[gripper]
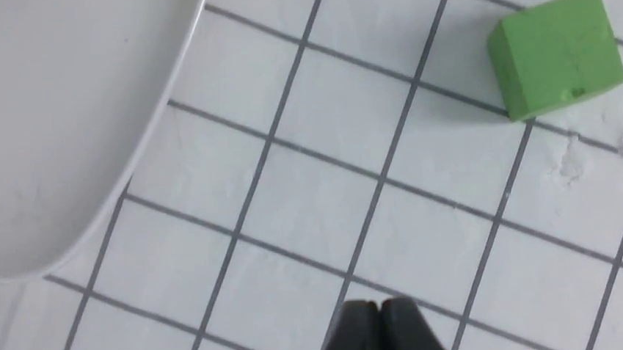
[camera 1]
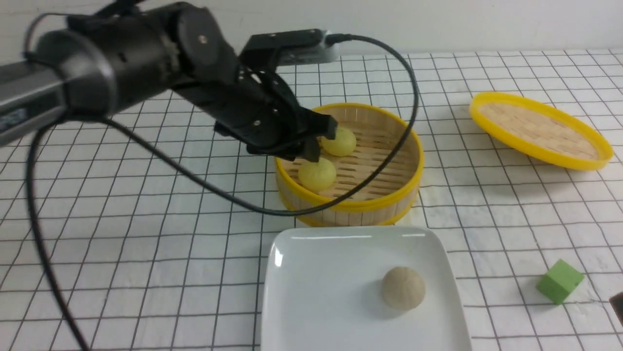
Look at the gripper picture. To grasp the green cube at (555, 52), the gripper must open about 0.042 m.
